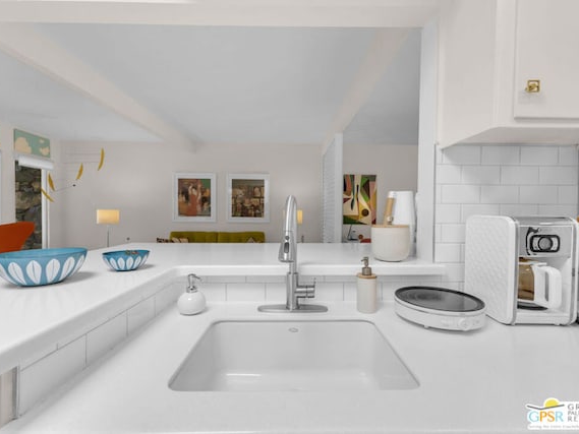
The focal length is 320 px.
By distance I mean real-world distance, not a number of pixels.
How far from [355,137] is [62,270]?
4.53 metres

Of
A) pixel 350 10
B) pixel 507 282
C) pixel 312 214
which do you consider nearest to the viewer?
pixel 507 282

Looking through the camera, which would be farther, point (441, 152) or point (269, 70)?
point (269, 70)

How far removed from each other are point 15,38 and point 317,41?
2.00m

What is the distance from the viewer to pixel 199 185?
18.3 feet

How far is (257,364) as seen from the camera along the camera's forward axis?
0.97 m

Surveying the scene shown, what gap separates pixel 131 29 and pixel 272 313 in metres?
2.21

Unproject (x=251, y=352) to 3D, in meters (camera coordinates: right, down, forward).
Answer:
(-0.11, 0.41, 0.97)

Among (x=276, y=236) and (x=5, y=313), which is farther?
(x=276, y=236)

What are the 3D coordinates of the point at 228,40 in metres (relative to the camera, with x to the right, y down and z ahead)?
(-0.44, -1.28, 2.29)

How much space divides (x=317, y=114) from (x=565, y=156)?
10.1 feet

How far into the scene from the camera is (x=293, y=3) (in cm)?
115

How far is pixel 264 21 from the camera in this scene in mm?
1267

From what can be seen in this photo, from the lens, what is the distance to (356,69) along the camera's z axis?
273cm

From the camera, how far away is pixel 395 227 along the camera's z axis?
1133mm

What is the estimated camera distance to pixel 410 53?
6.85ft

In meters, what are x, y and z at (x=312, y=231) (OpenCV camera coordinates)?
(0.41, 0.25, 5.57)

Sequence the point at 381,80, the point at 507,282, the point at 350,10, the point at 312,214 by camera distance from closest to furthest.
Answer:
the point at 507,282 → the point at 350,10 → the point at 381,80 → the point at 312,214

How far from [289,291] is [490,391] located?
1.94 feet

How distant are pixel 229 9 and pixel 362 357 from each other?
4.25ft

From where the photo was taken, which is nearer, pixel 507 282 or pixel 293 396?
pixel 293 396

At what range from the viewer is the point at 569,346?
0.78 m

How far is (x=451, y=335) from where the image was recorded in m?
0.84
